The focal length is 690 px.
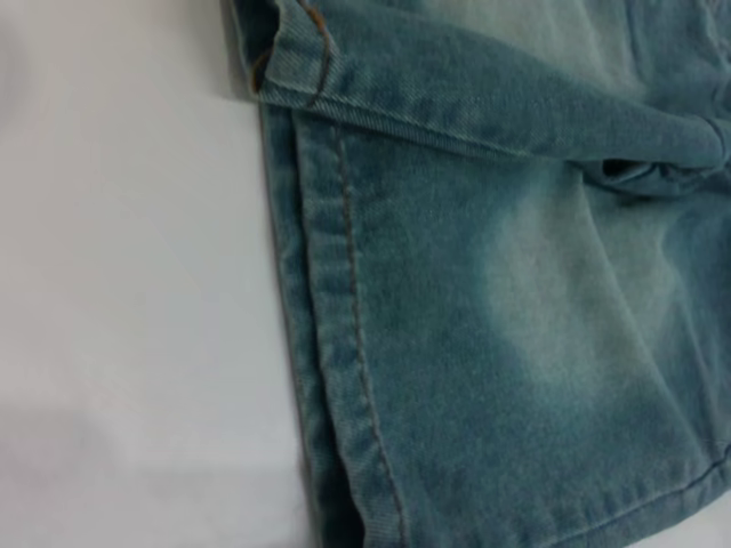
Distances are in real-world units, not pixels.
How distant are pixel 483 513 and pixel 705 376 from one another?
20.4cm

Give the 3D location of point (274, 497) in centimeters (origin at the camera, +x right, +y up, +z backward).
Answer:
(-2.2, -5.7, -18.2)

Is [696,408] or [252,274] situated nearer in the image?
[252,274]

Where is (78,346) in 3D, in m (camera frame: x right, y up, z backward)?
(-0.061, -0.015, -0.153)

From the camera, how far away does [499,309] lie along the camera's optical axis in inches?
10.06

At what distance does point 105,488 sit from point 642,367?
246mm

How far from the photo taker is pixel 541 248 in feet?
0.927

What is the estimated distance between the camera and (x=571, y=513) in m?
0.263

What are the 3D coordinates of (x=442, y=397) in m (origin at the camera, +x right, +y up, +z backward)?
(0.027, -0.039, -0.224)

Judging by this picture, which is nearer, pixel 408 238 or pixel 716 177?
pixel 408 238

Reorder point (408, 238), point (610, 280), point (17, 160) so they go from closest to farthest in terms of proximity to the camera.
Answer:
point (17, 160) → point (408, 238) → point (610, 280)

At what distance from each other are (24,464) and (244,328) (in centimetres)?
6.1

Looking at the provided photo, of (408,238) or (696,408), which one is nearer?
(408,238)

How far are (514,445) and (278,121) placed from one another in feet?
0.454

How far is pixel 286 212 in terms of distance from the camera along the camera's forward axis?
19.7 cm

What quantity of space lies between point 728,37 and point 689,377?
26.8 centimetres

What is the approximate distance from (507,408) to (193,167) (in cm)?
13.9

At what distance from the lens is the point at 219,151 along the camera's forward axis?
0.611ft

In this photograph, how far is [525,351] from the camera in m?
0.263

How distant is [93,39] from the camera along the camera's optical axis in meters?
0.166

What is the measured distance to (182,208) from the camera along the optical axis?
175 millimetres

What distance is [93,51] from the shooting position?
165mm

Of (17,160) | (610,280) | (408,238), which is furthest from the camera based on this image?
(610,280)
